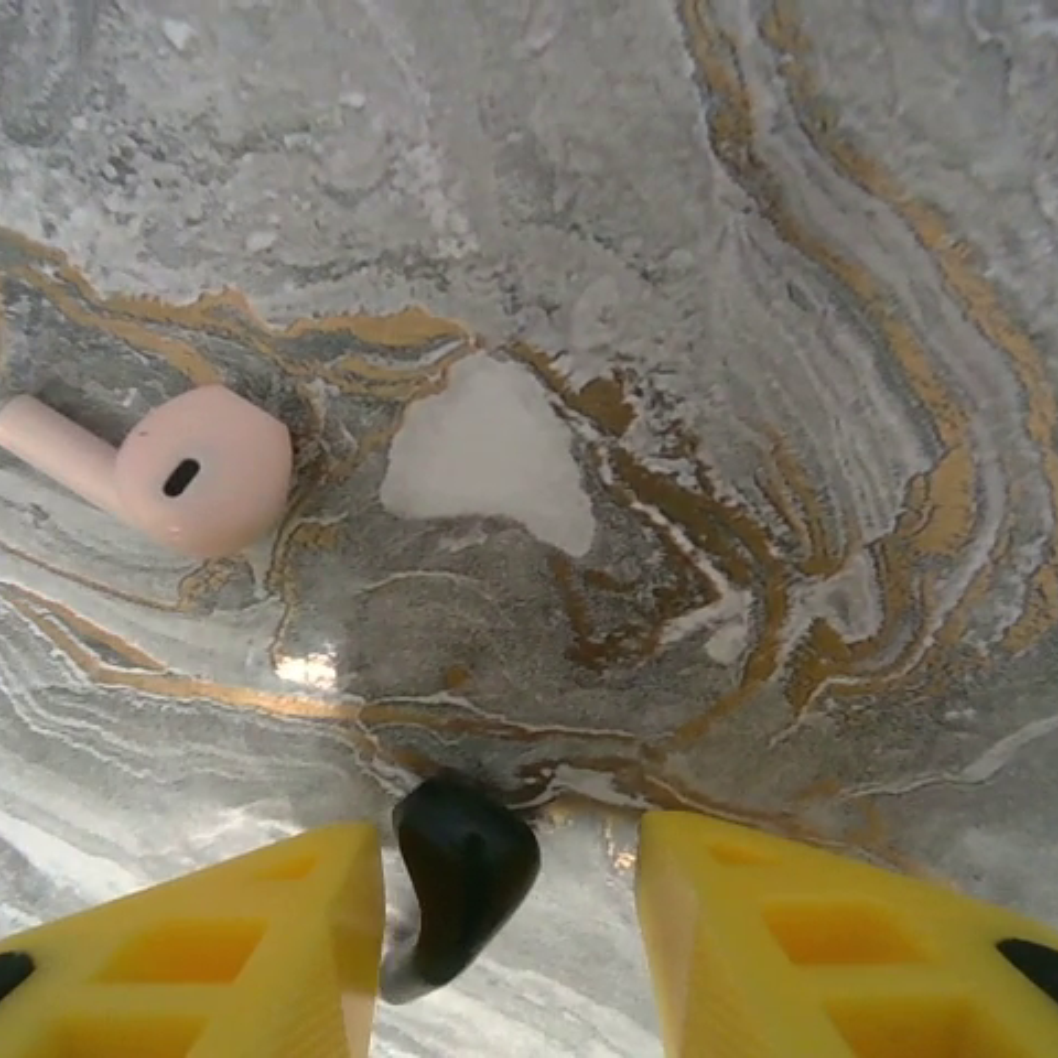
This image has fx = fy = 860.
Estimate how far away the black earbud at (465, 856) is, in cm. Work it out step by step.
Real size: about 2.1 cm
Edges: (457, 975), (471, 781)
Size in pixels = sqrt((471 - 457)^2 + (975 - 781)^2) = 195 px
Distance = focal length * real size / size in pixels = 860 * 2.1 / 195 = 9.3 cm
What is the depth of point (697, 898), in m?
0.07
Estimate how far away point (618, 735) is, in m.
0.09
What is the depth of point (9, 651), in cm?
10.2
